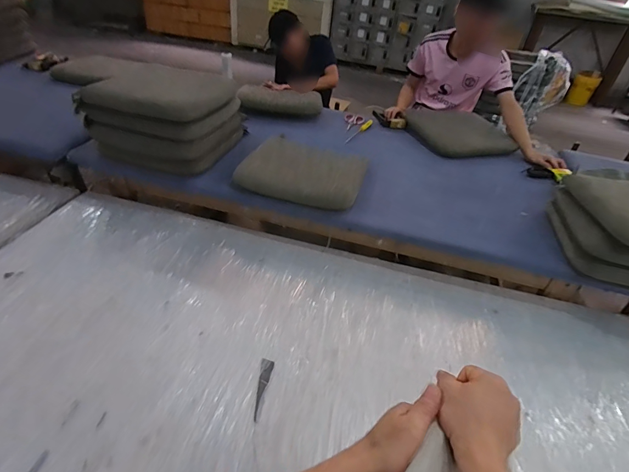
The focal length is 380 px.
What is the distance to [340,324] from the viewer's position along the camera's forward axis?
1.074m

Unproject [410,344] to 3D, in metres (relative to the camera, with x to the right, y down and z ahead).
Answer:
(0.271, 0.306, 1.055)

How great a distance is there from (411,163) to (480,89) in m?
0.776

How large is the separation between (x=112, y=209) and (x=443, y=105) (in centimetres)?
172.9

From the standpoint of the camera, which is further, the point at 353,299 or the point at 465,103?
the point at 465,103

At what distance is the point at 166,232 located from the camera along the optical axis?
52.13 inches

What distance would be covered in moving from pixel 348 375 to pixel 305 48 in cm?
212.0

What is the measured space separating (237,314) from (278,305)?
12.2 centimetres

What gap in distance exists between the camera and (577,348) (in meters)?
1.079

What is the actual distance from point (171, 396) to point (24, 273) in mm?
642

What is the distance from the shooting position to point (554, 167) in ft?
5.432

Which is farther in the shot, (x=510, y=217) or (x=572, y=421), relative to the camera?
(x=510, y=217)

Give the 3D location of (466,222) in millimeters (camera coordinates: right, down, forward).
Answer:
(543, -50, 1338)

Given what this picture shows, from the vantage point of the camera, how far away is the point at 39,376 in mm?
875

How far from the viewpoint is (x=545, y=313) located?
117.5 cm

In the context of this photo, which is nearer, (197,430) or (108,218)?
(197,430)

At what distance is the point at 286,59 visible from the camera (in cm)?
234.8

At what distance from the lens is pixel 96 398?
85.6 cm

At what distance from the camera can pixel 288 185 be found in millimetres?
1305

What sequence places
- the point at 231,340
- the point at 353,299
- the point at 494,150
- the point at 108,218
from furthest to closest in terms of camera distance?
the point at 494,150, the point at 108,218, the point at 353,299, the point at 231,340

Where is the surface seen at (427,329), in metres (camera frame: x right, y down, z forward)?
(0.333, 0.275, 1.103)

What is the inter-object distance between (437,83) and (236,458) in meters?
1.991

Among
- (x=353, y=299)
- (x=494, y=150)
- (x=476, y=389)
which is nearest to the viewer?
(x=476, y=389)
